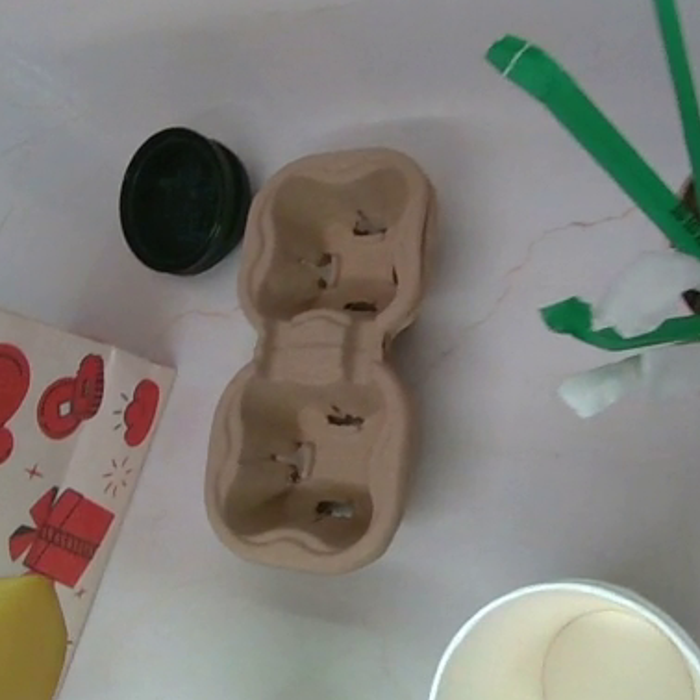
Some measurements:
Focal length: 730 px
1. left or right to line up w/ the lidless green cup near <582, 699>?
Right.
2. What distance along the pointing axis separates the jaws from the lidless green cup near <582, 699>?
~13.7 centimeters.
